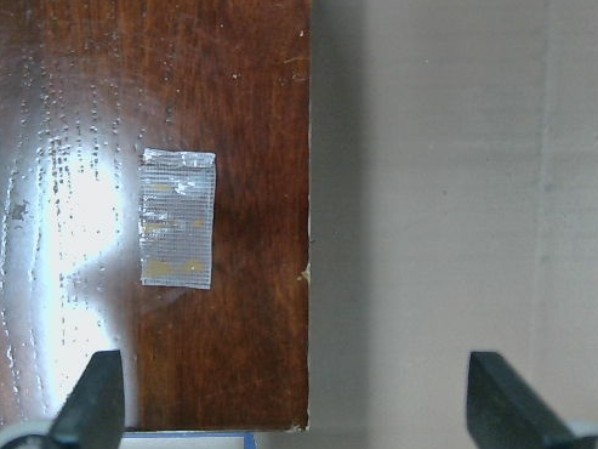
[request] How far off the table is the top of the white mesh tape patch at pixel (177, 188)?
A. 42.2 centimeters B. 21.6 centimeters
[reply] B. 21.6 centimeters
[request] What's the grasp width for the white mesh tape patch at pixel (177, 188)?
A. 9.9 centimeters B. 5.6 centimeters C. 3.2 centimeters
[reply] C. 3.2 centimeters
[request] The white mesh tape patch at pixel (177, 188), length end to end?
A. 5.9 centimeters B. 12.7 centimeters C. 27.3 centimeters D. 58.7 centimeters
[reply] A. 5.9 centimeters
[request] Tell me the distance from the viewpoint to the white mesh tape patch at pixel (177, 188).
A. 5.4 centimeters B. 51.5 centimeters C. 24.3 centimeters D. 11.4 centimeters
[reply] C. 24.3 centimeters
